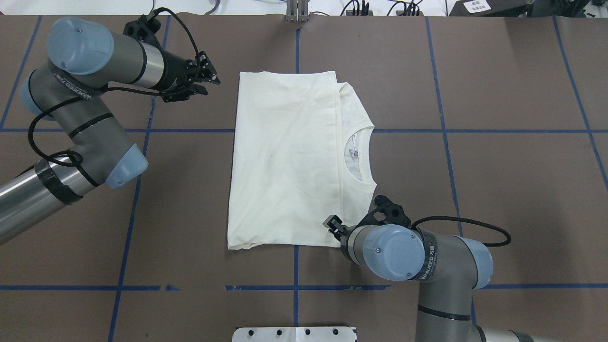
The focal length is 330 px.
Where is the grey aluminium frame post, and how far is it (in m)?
(297, 10), 0.994 m
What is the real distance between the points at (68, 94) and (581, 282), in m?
1.102
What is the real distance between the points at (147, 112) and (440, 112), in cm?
81.1
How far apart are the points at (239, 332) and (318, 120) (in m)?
0.548
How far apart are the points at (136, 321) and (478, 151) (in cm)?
93.1
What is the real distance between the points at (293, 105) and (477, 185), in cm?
52.4
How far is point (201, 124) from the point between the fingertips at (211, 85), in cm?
16.7
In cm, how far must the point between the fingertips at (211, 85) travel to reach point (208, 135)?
16.8
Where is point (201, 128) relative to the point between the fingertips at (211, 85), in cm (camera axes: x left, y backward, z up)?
6.6, -13.3, -8.3
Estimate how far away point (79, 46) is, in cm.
44.2
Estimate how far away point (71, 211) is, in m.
0.815
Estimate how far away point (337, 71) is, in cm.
96.9
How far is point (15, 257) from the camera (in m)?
0.766
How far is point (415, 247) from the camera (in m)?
0.461
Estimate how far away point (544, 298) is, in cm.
75.9
